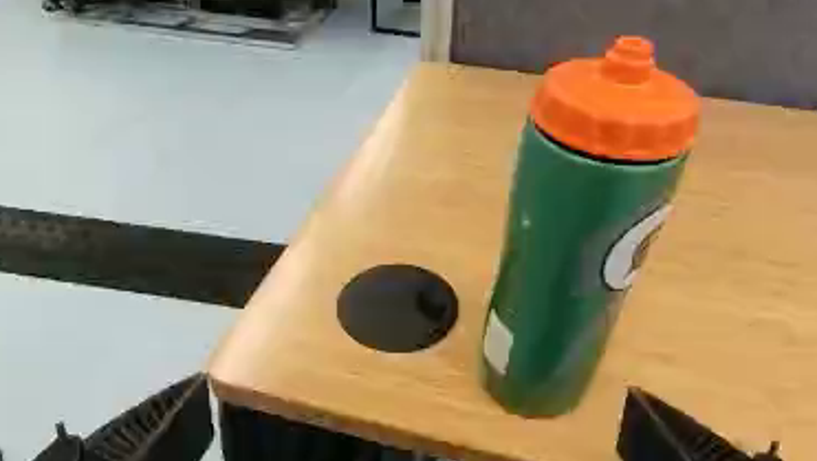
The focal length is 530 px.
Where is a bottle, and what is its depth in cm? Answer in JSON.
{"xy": [578, 267], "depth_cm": 23.2}
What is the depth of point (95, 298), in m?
1.343
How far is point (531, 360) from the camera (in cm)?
28.2
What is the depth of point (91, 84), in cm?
237.2
